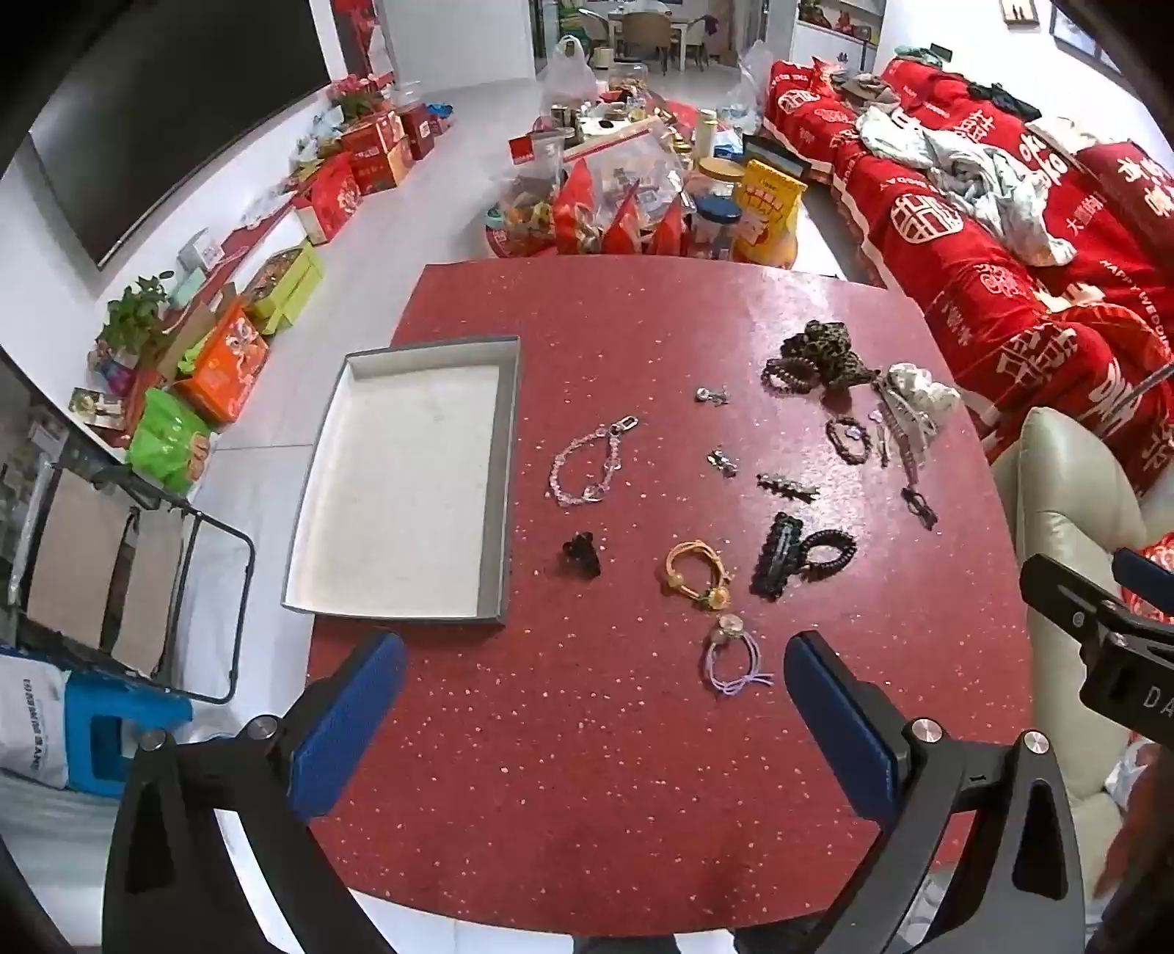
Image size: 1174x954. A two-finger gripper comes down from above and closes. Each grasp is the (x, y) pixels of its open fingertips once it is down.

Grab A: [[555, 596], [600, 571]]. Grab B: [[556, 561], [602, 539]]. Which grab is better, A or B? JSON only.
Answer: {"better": "B", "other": "slips"}

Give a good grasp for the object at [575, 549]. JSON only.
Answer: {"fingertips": [[554, 566], [608, 549]]}

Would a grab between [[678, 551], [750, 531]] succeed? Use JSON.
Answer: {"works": false, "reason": "finger_hits_object"}

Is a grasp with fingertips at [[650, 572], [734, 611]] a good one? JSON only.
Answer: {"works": false, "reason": "blocked"}

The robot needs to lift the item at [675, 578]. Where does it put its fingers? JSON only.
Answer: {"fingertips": [[655, 581], [732, 562]]}

